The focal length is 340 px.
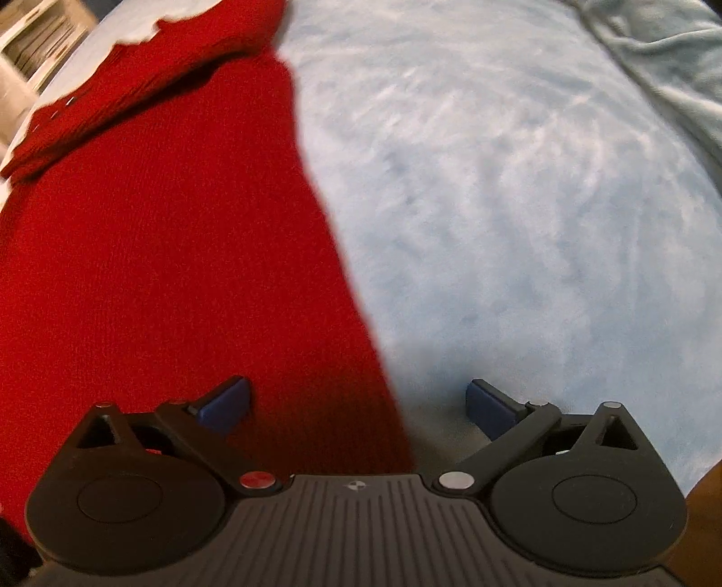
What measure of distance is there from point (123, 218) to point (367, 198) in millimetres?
167

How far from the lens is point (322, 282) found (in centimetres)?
15.3

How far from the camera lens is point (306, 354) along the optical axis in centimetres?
14.2

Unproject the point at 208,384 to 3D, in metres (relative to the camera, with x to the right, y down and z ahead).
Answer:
(-0.069, 0.036, 0.143)

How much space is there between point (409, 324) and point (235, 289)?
83 mm

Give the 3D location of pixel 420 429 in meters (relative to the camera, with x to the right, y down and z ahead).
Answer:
(0.026, 0.050, 0.130)

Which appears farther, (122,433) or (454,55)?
(454,55)

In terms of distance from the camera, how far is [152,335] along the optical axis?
15.6 centimetres

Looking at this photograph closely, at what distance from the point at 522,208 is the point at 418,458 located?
129mm

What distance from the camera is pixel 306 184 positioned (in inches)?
6.79

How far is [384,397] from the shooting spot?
5.23 inches

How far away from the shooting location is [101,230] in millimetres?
188

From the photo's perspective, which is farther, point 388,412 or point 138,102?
point 138,102

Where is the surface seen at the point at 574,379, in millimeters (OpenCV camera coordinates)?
(96, 33, 126)

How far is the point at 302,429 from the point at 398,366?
0.156 feet

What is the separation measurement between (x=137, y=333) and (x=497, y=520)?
0.602ft

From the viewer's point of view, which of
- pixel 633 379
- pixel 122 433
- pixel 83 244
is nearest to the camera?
pixel 122 433

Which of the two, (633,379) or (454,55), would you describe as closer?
(633,379)

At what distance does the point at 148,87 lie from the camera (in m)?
0.208

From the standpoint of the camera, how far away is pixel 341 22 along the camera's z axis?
23.8 cm

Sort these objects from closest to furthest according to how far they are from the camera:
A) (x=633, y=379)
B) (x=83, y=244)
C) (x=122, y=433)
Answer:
(x=122, y=433)
(x=633, y=379)
(x=83, y=244)

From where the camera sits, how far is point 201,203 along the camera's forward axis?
6.95 inches

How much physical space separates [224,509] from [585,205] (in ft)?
0.652
